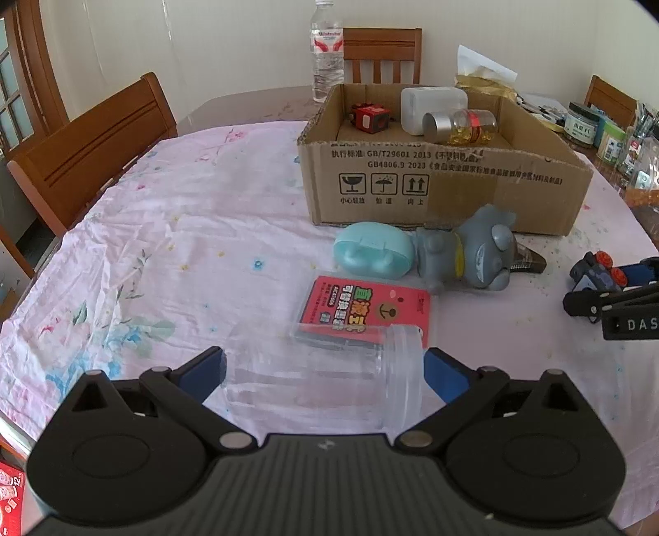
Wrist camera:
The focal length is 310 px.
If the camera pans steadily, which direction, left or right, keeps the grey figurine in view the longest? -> right
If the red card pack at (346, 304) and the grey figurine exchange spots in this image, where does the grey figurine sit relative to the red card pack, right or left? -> left
